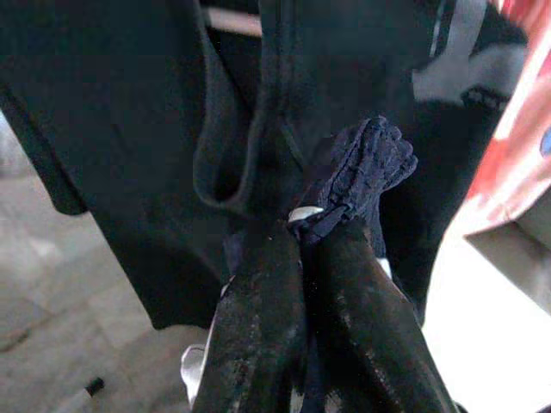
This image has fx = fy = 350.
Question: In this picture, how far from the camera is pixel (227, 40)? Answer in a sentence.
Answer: The distance from the camera to pixel (227, 40) is 0.208 m.

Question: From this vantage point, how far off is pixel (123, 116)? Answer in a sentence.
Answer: The estimated depth of pixel (123, 116) from the camera is 0.263 m.

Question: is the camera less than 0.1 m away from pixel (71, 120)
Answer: no

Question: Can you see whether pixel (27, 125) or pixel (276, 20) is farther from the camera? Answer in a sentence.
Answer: Ranking pixel (27, 125) and pixel (276, 20) by depth, the farther comes out as pixel (27, 125).

